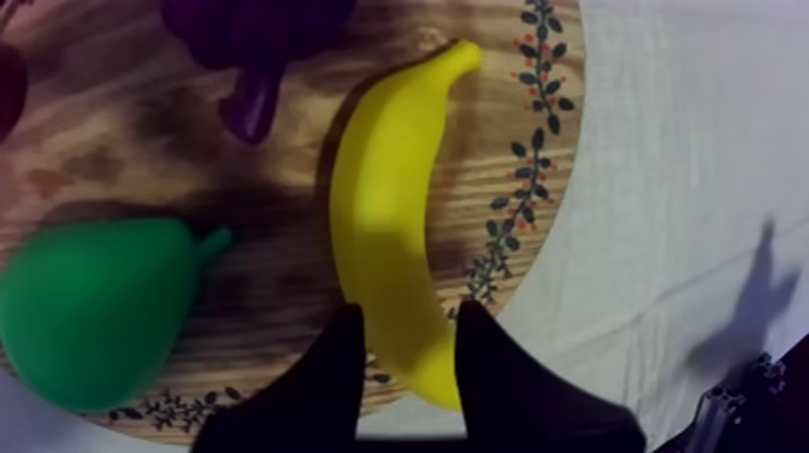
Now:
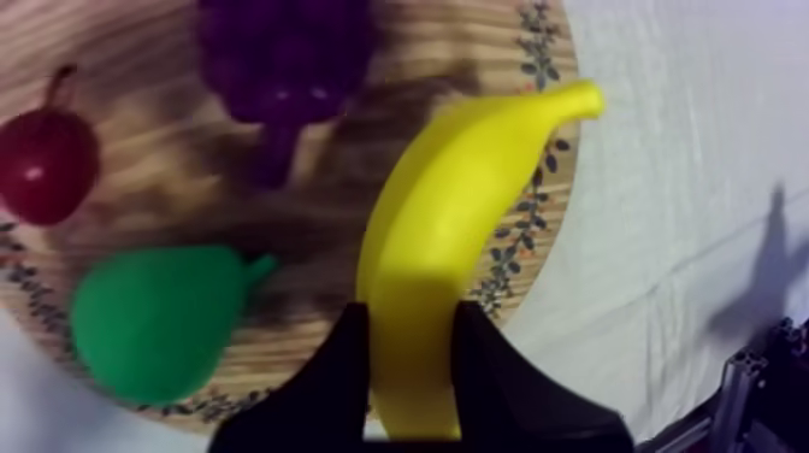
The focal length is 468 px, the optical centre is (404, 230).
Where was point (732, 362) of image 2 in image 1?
[708, 396]
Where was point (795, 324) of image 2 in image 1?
[773, 360]
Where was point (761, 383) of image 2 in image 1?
[737, 420]
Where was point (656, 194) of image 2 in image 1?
[650, 215]
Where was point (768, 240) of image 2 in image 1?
[753, 275]
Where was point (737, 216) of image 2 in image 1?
[727, 245]
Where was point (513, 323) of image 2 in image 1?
hidden
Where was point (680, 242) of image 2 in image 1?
[669, 268]
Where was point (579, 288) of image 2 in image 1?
[561, 310]
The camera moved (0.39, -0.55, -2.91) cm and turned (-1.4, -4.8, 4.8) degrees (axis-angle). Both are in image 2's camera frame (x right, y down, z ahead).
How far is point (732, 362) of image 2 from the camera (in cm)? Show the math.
Match in image 1: (708, 396)
Lens distortion: too large to triangulate
Depth by eye ≈ 32.4 cm
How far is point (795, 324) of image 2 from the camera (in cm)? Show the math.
Match in image 1: (773, 360)
Lens distortion: too large to triangulate
Depth by eye ≈ 34.6 cm
